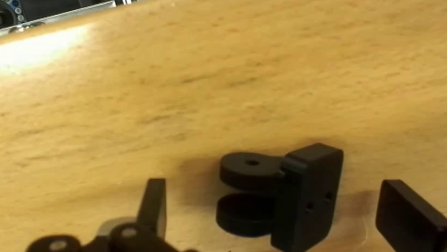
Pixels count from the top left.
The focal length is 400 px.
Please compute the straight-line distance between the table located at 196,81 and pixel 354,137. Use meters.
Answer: 0.068 meters.
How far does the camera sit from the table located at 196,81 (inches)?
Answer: 6.2 inches.
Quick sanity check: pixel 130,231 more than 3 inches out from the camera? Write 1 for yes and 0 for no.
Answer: 1
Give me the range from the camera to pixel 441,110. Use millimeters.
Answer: 163 millimeters.
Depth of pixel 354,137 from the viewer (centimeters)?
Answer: 16.5 centimeters.
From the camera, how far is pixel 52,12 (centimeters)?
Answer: 99.4 centimeters.
